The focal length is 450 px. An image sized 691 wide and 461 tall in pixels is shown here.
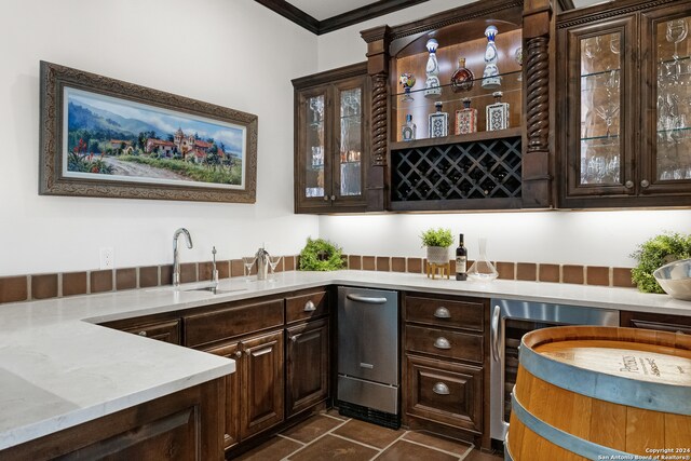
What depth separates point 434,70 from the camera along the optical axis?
316cm

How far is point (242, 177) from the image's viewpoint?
3.21 meters

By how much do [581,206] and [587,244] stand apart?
39 centimetres

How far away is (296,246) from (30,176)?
1.96m

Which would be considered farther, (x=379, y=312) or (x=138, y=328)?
(x=379, y=312)

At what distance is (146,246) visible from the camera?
8.75 feet

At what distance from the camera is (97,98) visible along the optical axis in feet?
7.88

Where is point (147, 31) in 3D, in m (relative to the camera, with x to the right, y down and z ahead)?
(-1.17, -1.18, 2.66)

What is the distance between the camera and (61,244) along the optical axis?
2.30 metres

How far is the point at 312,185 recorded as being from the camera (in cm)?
364

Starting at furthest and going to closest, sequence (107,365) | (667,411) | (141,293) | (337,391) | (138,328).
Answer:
1. (337,391)
2. (141,293)
3. (138,328)
4. (107,365)
5. (667,411)

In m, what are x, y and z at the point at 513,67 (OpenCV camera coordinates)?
(1.10, -1.07, 2.95)

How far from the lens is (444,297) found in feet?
8.68

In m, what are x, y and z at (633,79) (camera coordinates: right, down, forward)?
(1.53, -0.81, 2.39)

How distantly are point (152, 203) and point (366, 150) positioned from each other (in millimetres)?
1508

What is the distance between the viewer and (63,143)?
226cm

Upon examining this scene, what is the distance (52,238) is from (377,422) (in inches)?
84.3

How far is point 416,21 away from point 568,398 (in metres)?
2.82

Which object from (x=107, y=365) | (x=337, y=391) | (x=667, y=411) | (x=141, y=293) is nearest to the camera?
(x=667, y=411)

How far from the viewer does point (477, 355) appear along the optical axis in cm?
253

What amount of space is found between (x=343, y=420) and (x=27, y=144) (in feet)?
7.79

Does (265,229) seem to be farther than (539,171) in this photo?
Yes

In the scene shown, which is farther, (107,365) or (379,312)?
(379,312)
